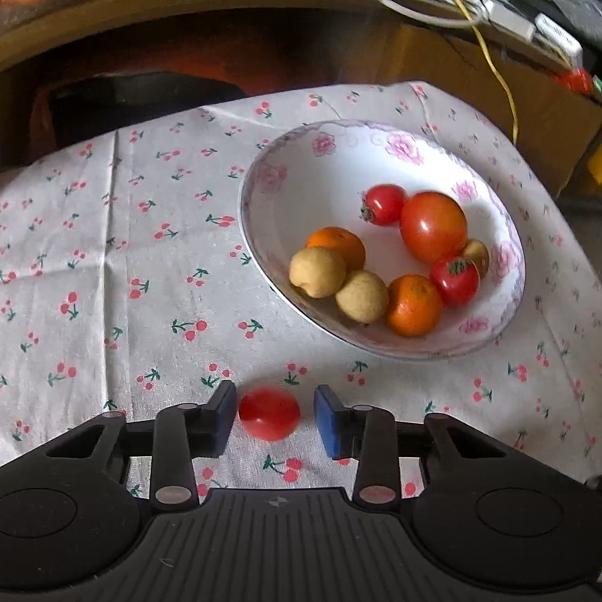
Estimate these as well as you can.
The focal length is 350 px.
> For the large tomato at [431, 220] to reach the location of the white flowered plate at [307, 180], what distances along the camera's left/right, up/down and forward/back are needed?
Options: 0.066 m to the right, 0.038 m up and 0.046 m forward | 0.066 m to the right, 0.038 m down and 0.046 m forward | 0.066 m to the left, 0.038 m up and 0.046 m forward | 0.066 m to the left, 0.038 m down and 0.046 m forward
0.066 m to the left, 0.038 m up and 0.046 m forward
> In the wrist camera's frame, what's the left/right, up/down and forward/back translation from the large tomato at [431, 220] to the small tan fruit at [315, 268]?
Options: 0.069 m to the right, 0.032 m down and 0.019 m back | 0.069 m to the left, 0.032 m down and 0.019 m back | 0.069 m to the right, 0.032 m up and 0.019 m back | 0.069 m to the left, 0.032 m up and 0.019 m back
0.069 m to the left, 0.032 m down and 0.019 m back
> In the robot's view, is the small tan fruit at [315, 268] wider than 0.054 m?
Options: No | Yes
No
